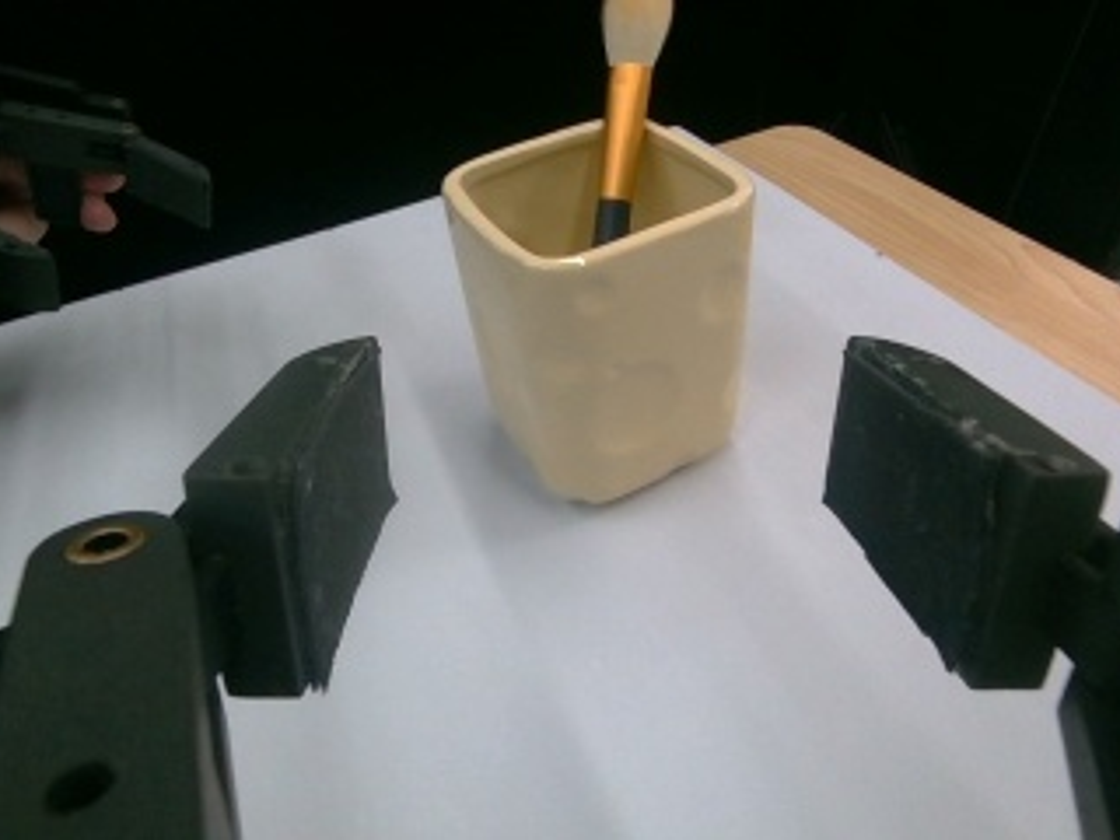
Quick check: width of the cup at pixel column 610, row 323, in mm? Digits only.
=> 96
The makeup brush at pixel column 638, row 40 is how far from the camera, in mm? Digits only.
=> 258
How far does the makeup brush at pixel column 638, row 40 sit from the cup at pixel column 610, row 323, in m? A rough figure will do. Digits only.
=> 0.11
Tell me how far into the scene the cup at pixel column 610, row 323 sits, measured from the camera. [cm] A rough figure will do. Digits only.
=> 23
